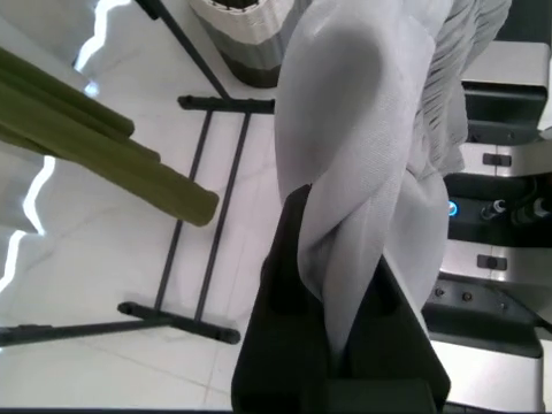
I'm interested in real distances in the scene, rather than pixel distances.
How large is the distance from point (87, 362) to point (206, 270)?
18.88 inches

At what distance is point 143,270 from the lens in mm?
1219

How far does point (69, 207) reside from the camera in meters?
1.360

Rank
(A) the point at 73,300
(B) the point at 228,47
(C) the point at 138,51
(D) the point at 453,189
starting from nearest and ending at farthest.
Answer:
1. (D) the point at 453,189
2. (B) the point at 228,47
3. (A) the point at 73,300
4. (C) the point at 138,51

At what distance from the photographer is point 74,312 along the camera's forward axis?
48.96 inches

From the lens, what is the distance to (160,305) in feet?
3.837

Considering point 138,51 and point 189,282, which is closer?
point 189,282

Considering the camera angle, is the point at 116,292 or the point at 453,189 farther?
the point at 116,292

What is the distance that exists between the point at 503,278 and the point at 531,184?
9.7 cm

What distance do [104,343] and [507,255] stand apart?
3.912ft

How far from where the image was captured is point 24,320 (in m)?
1.283

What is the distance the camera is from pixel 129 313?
46.01 inches

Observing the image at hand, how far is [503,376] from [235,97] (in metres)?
1.166

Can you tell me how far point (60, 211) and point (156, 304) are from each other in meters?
0.540

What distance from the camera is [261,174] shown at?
1.202m

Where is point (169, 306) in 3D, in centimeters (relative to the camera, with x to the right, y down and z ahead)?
(-32.9, 30.9, 116.3)

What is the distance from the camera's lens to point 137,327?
94.1cm

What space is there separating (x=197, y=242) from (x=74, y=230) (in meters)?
0.485

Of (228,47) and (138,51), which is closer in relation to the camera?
(228,47)

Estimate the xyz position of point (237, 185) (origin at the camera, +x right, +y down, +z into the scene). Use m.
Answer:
(-0.124, -0.068, 1.211)

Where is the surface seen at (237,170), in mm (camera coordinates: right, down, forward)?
(-125, -118, 1224)

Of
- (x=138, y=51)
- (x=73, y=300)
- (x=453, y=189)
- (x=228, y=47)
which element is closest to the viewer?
(x=453, y=189)

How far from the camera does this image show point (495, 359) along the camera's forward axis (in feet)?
1.061
